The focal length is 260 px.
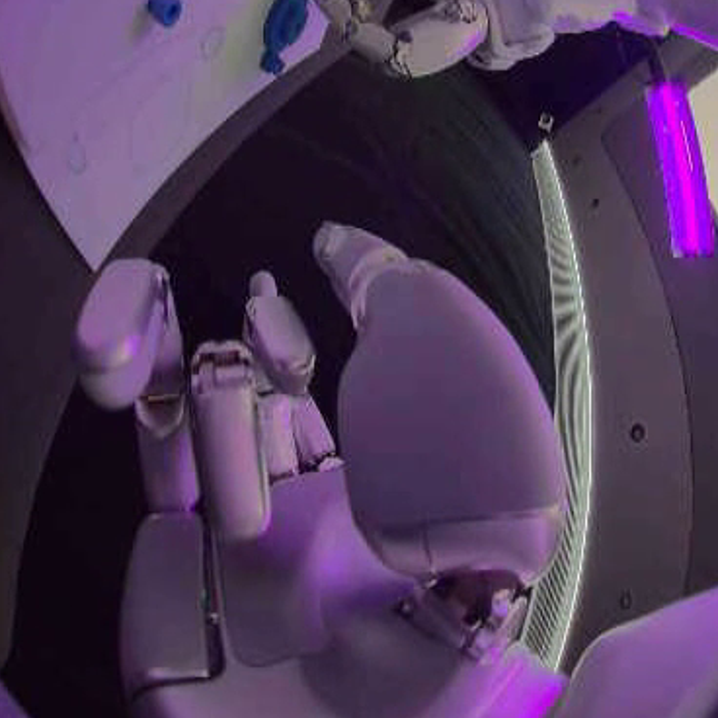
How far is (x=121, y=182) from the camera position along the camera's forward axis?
0.388ft

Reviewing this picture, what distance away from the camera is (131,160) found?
116 mm

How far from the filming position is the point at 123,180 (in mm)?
119

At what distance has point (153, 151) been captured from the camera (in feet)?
0.434

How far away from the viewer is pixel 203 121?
0.171 metres

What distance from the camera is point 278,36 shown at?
16.2cm

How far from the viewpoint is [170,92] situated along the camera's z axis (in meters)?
0.111

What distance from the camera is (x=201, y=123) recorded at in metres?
0.171
